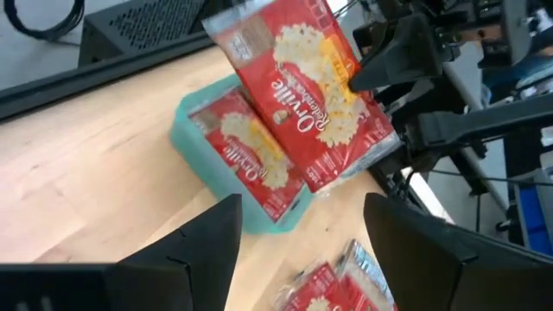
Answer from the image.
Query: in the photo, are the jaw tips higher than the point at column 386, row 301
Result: Yes.
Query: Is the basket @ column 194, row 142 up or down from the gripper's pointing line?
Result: Down.
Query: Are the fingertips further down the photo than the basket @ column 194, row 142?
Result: Yes.
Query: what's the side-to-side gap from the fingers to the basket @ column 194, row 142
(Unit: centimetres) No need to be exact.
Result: Left 10 centimetres.
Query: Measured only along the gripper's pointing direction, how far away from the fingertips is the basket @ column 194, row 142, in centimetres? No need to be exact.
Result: 19 centimetres.
